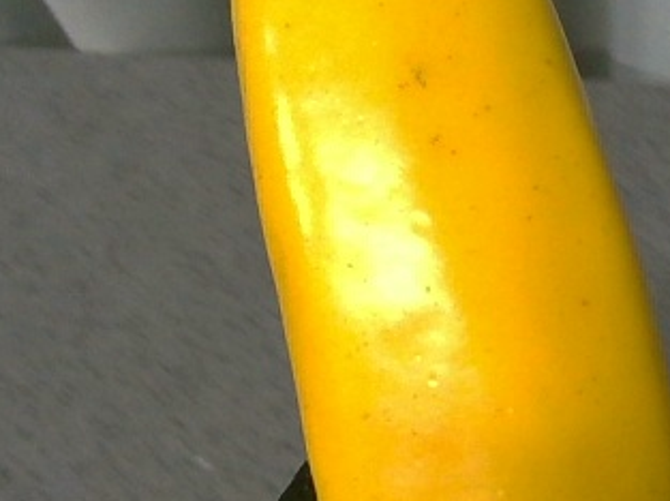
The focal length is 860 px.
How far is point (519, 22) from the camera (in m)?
0.08
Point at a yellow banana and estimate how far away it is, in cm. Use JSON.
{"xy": [491, 420], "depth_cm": 7.0}
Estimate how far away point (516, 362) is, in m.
0.07
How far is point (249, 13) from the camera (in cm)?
8.4
